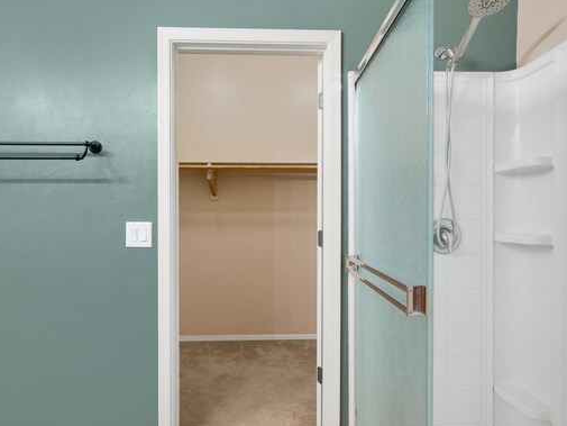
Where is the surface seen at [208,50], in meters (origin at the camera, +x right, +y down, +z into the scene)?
(-0.36, -0.77, 1.83)

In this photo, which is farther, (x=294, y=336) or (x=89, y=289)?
(x=294, y=336)

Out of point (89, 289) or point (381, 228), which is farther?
point (89, 289)

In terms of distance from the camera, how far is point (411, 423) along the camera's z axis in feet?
3.47

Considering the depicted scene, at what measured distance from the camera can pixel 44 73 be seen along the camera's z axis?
178 centimetres

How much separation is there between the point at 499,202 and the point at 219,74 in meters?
2.23

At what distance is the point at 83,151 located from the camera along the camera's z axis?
1780 mm

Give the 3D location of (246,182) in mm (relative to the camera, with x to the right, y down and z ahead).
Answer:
(-334, -273, 3458)

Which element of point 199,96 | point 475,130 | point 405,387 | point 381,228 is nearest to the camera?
point 405,387

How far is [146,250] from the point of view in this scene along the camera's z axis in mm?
1778

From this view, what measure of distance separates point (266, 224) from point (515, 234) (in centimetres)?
221

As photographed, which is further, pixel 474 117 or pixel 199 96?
pixel 199 96

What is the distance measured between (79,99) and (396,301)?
1.65 m

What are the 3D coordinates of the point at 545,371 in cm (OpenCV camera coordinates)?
(108, 65, 154)

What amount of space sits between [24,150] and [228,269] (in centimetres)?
202

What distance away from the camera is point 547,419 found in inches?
57.1

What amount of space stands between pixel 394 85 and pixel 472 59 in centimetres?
87

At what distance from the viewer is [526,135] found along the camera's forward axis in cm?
166

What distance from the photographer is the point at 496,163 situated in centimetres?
172

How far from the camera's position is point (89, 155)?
178 centimetres

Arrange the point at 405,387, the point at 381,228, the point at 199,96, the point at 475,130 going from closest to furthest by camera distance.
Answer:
the point at 405,387 < the point at 381,228 < the point at 475,130 < the point at 199,96

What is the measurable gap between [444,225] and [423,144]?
868 mm

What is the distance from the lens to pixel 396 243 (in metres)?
1.18
